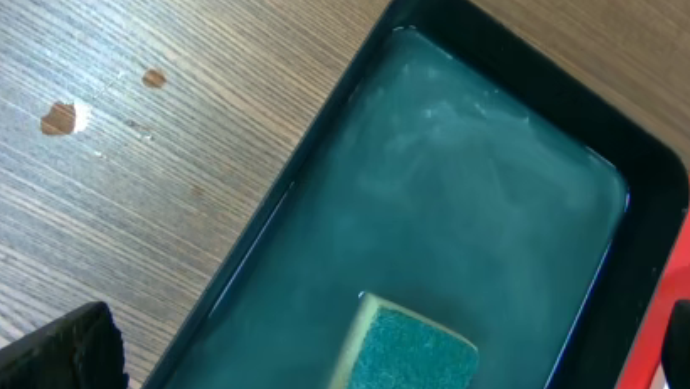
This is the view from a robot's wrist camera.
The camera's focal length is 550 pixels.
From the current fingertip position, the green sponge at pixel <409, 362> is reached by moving 0.8 cm to the right, 12.2 cm down and 10.2 cm forward.
